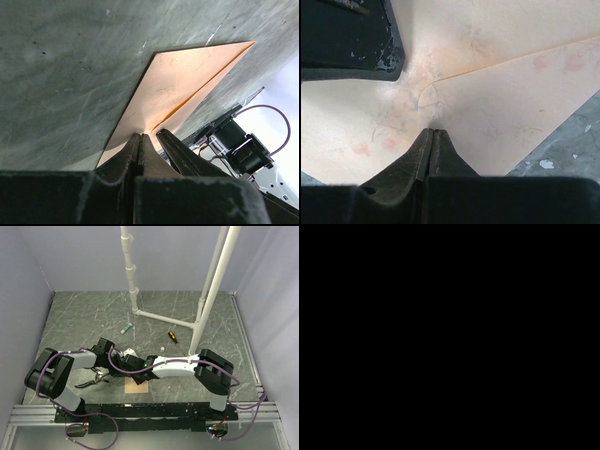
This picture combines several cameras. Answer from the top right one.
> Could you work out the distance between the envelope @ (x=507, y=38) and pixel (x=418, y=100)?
5.0 cm
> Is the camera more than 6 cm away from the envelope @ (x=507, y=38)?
yes
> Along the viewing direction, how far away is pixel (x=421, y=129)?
15.2 cm
